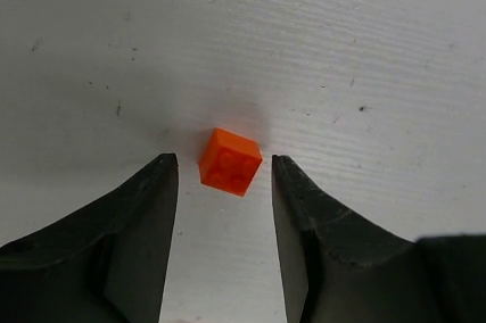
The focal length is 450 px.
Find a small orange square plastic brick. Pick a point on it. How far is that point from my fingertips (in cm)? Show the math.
Where the fingertips would meet: pixel (221, 164), depth ≈ 14.9 cm
Small orange square plastic brick: pixel (230, 159), depth ≈ 14.3 cm
Ahead = object depth − fingertip depth = 14.3 − 14.9 = -0.6 cm
Right of the fingertips ≈ 0.3 cm
Down from the fingertips ≈ -0.2 cm
Straight-line distance = √(ahead² + right² + down²) = √((-0.6)² + 0.3² + (-0.2)²) = 0.7 cm
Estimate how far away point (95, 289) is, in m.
0.070
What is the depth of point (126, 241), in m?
0.088
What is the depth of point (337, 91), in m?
0.155
